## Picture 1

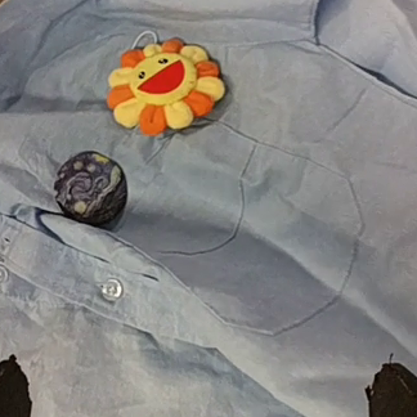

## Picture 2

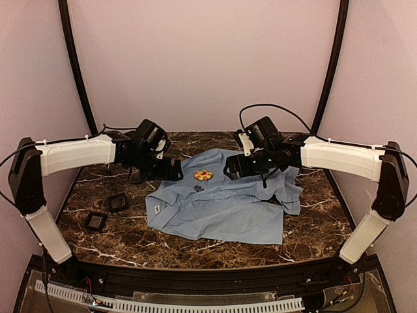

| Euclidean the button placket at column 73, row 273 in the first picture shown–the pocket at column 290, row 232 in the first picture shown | 4.7 inches. |
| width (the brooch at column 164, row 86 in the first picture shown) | 2.7 inches. |
